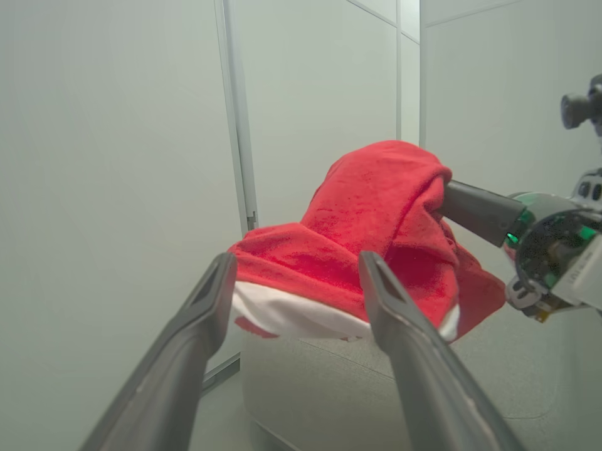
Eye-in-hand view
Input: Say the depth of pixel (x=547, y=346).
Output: Somewhere near 42.4 centimeters.
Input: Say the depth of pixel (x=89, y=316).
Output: Somewhere near 59.0 centimeters.
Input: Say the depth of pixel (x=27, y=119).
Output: Somewhere near 47.2 centimeters.
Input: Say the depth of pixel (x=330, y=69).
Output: Somewhere near 99.8 centimeters.
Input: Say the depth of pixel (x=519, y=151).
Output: Somewhere near 111.7 centimeters.
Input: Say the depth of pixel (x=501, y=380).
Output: Somewhere near 37.8 centimeters.
